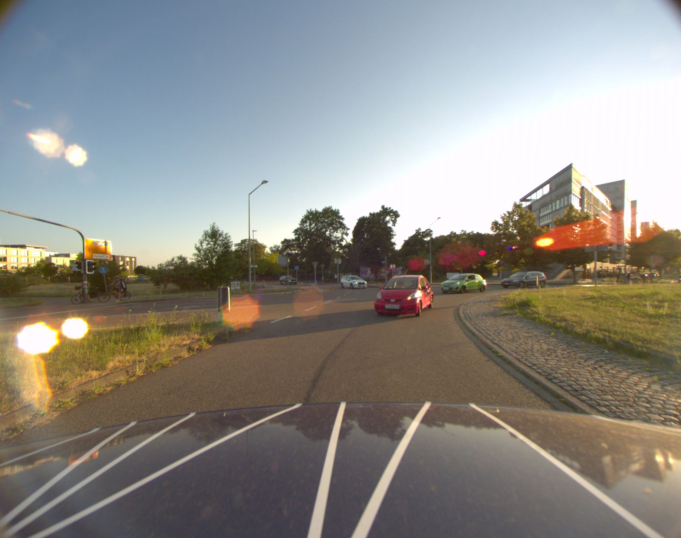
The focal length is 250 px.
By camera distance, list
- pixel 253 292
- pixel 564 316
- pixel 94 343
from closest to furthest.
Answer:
pixel 94 343 < pixel 564 316 < pixel 253 292

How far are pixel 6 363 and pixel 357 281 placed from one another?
84.7 ft

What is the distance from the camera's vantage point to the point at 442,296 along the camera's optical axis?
55.7 ft

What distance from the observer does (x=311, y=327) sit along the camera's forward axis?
7907 millimetres

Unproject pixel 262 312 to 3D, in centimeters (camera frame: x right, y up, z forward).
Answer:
(-368, -205, 1179)

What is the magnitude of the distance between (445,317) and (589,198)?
314 feet

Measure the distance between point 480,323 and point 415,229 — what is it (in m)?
72.4

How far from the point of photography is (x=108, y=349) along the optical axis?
17.1 feet

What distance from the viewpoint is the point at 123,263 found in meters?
26.2

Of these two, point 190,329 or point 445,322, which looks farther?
point 445,322

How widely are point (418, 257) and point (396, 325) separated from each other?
50.7m

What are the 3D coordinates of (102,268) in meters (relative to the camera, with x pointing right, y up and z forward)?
(-21.80, 0.01, 23.28)

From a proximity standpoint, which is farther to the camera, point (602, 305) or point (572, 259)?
point (572, 259)

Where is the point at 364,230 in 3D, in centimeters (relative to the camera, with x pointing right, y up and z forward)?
(519, 813, 5407)

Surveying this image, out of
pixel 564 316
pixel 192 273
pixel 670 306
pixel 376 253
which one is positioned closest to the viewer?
pixel 564 316

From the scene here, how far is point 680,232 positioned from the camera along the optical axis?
53.9 metres

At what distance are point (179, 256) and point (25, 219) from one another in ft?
41.0

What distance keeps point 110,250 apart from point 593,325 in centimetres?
2789

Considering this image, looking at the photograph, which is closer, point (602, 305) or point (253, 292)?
point (602, 305)

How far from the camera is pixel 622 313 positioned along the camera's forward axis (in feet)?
24.3

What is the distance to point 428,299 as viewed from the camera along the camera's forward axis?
33.0 feet

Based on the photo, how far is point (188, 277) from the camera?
2608 cm

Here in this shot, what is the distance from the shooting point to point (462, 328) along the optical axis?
7.11 m
